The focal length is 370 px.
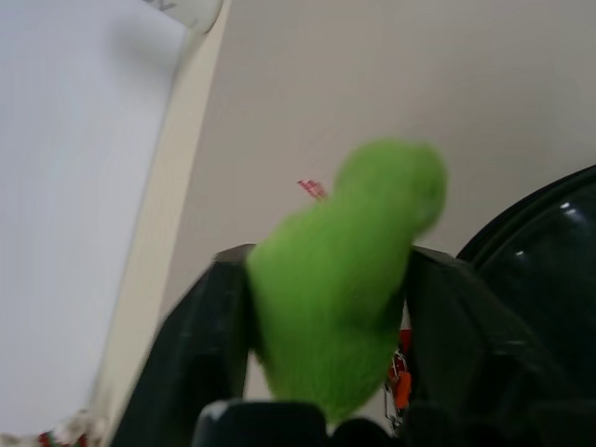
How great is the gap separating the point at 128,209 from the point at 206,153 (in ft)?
0.725

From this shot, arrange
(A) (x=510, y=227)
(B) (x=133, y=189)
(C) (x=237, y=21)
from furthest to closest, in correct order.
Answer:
(B) (x=133, y=189) → (C) (x=237, y=21) → (A) (x=510, y=227)

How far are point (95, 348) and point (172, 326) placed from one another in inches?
22.21

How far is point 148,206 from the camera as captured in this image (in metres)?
0.570

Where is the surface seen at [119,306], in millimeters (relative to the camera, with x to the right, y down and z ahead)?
(-277, 128, 571)

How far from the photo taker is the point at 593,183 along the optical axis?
4.70 inches

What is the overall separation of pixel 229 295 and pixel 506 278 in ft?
0.350

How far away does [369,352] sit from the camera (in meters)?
0.082

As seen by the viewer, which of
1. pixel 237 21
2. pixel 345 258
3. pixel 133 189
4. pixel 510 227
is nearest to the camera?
pixel 345 258

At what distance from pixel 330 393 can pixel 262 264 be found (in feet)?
0.105

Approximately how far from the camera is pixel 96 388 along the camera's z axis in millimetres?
547

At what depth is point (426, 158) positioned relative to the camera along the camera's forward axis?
90 millimetres

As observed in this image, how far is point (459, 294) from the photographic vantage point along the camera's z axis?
6.9 centimetres

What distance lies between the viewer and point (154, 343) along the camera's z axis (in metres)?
0.066

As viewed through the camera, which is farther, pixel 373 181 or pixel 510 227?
pixel 510 227

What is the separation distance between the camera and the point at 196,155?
46.3 centimetres

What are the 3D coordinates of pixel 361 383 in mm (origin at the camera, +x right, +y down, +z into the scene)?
(14, 35, 82)

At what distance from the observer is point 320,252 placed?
7.7cm

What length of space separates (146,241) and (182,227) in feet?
0.453

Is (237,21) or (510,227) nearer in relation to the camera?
(510,227)

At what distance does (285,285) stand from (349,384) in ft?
0.089

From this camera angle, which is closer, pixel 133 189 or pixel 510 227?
pixel 510 227

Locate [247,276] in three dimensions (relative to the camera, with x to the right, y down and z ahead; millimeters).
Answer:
(-11, 11, 79)
